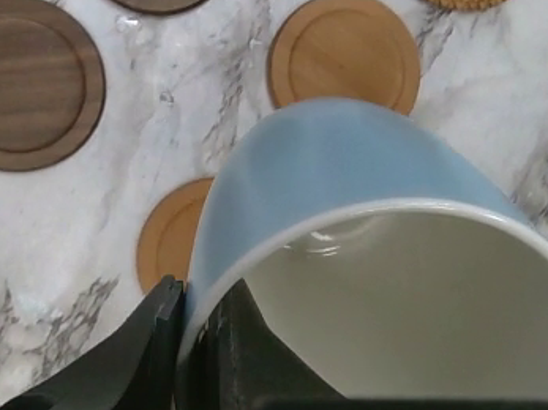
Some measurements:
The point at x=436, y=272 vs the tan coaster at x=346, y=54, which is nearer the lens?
point at x=436, y=272

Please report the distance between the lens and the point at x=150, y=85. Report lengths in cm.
33.2

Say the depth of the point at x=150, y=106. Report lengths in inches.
13.1

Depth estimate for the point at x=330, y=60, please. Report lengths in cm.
35.2

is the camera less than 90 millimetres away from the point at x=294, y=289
No.

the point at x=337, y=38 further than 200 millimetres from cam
Yes.

